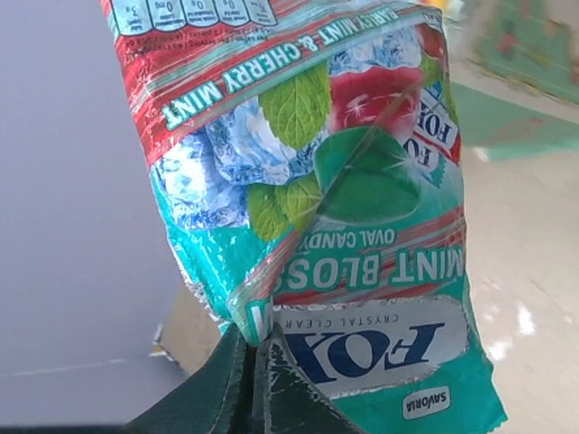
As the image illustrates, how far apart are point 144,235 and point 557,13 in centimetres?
57.5

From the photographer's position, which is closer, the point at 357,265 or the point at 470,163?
the point at 357,265

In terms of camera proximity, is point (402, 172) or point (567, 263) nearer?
point (402, 172)

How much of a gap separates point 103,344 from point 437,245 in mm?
701

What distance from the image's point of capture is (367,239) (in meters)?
0.150

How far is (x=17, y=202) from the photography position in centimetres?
58.6

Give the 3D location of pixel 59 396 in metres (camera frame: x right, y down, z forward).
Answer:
(-0.310, 0.242, 0.662)

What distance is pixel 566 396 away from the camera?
416 millimetres

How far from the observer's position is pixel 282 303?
0.143 m

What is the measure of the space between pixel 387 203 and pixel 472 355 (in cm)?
6.1

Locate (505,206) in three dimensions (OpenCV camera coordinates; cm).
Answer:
(19.7, -0.9, 46.5)

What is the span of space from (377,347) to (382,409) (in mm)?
19

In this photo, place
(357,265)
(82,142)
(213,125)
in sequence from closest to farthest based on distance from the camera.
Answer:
(213,125) → (357,265) → (82,142)

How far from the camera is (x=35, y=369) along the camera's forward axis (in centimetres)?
69.0

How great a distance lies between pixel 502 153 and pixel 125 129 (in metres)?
0.438

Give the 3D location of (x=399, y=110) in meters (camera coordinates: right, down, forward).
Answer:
(0.033, -0.032, 0.153)

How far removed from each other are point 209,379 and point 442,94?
4.52 inches

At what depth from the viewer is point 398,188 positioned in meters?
0.153

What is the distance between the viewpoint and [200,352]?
28.89 inches

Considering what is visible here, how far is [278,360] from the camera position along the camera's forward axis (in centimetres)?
10.7

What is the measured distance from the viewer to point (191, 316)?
754mm

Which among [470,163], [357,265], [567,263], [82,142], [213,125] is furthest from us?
[82,142]

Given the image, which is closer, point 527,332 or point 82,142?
point 527,332
